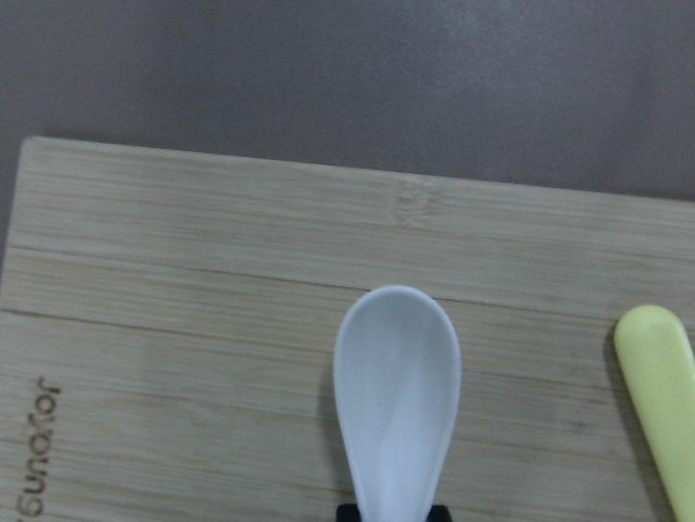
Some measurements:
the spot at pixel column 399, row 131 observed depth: 0.189 m
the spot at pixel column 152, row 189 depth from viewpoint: 0.178 m
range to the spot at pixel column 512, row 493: 0.164 m
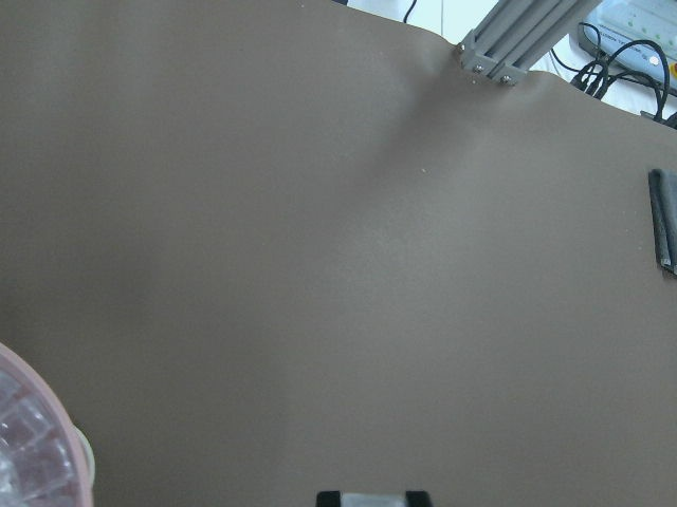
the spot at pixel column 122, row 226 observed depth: 0.335 m
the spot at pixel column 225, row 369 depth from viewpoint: 0.329 m
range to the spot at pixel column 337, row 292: 0.374 m
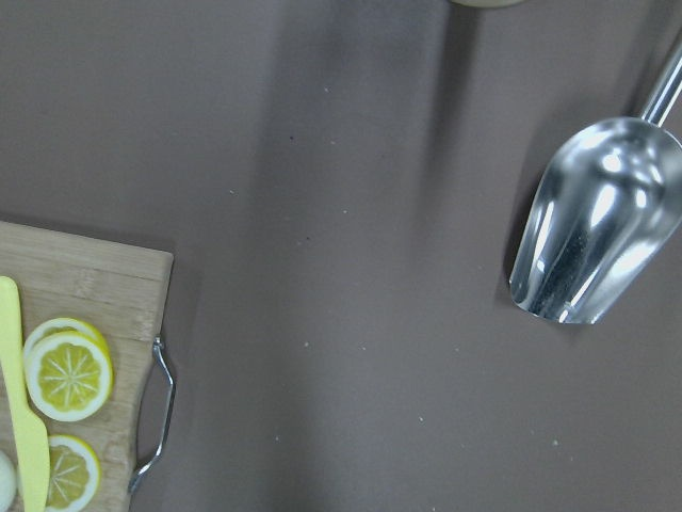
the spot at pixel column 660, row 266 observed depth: 0.372 m
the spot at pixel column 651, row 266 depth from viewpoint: 0.372 m
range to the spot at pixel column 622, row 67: 0.370 m
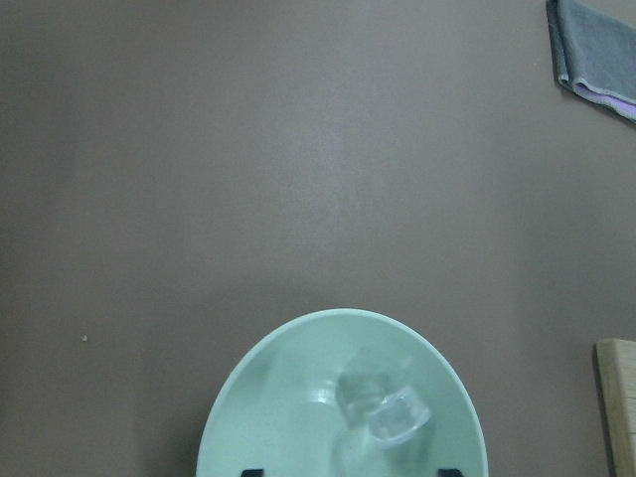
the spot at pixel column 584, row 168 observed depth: 0.412 m
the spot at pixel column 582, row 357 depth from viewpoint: 0.337 m
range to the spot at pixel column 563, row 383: 0.323 m
